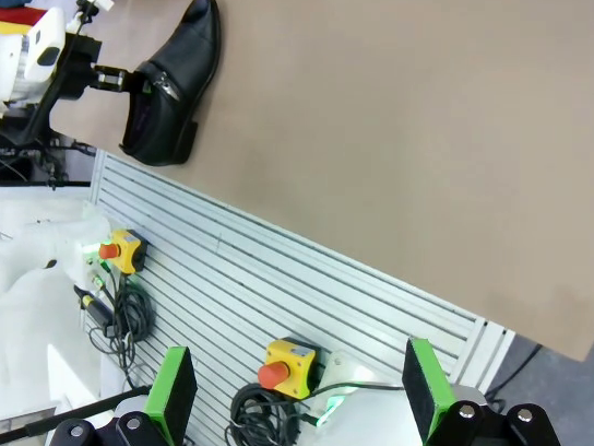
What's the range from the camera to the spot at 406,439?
19.0 in
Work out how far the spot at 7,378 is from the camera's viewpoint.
63.4 in
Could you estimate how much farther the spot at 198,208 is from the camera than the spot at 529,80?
17.5 in
